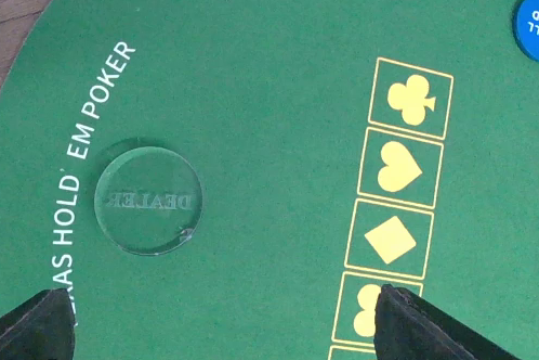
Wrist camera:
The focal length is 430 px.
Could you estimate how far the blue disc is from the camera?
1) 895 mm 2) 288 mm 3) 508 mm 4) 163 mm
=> 2) 288 mm
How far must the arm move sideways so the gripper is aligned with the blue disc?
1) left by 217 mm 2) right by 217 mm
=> 2) right by 217 mm
